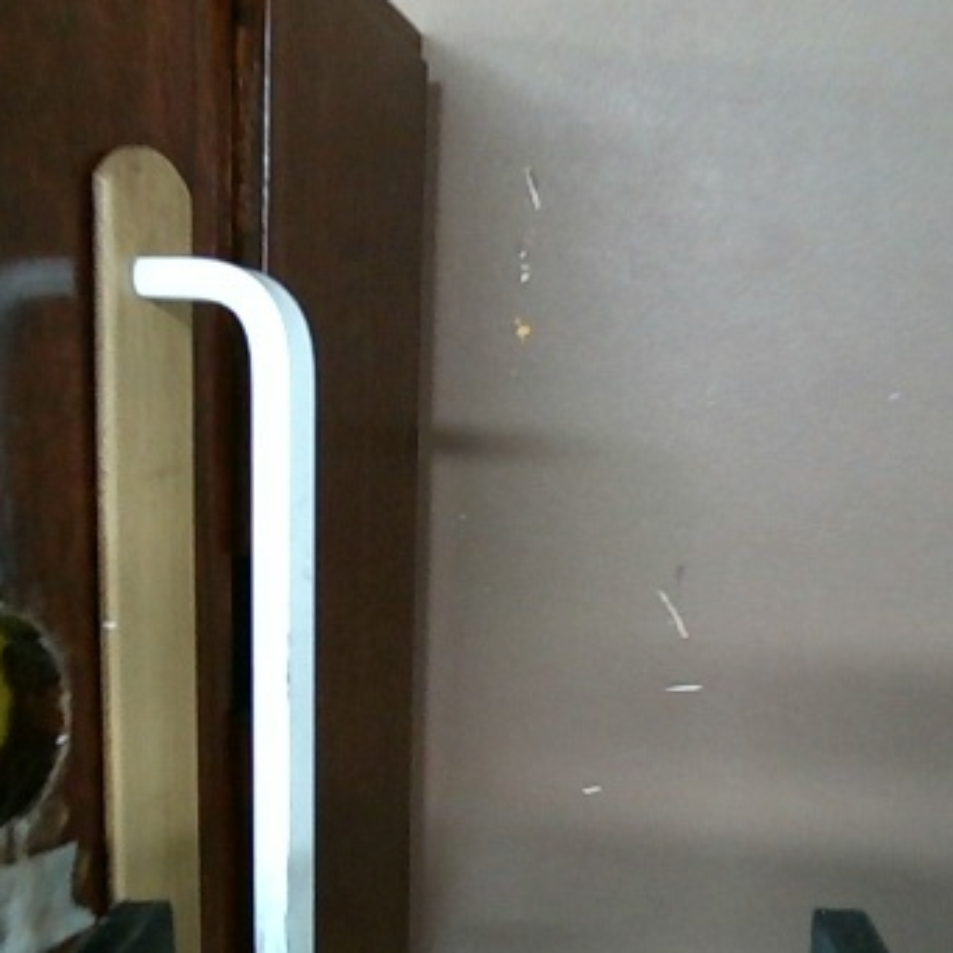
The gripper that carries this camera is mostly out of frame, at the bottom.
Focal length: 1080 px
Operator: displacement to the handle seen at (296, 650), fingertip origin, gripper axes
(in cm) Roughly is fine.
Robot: 4 cm left / 4 cm up / 4 cm forward
